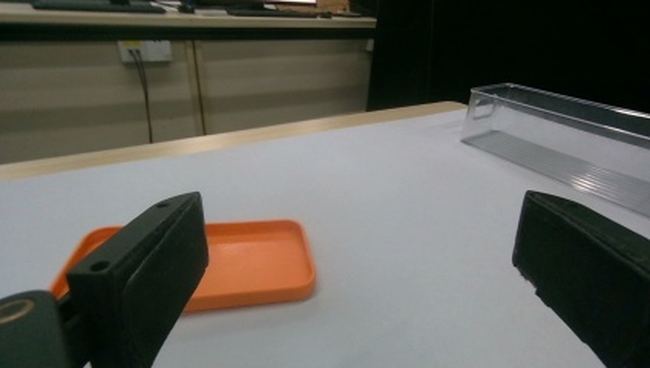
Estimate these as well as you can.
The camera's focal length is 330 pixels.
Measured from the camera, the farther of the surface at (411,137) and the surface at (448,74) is the surface at (448,74).
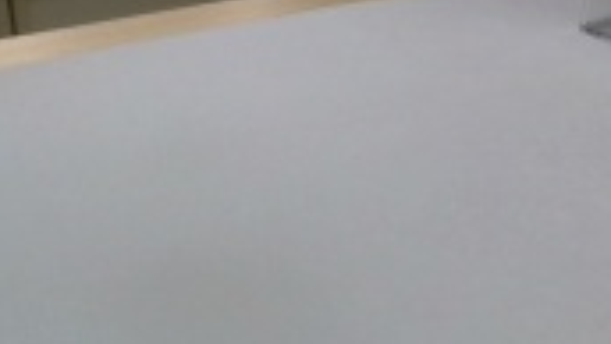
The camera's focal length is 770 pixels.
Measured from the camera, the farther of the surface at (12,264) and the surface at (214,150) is the surface at (214,150).
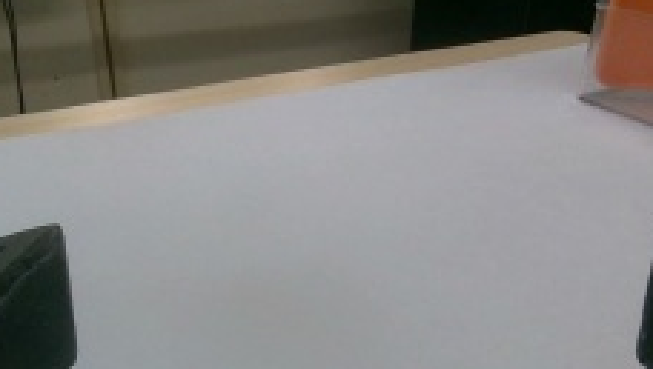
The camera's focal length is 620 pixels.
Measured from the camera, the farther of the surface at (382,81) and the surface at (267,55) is the surface at (267,55).
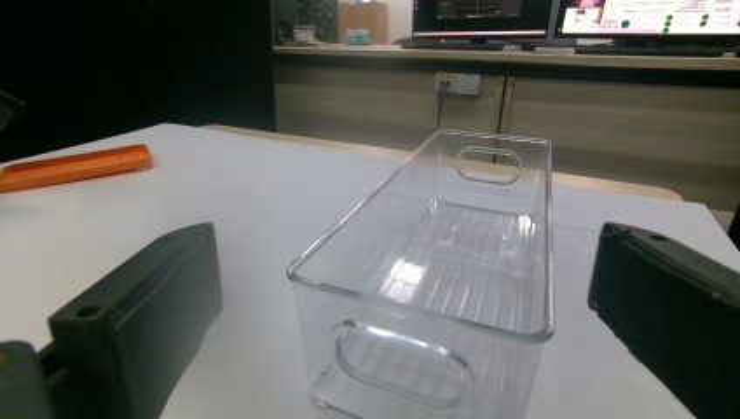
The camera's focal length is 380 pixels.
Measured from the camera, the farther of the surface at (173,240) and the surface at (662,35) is the surface at (662,35).
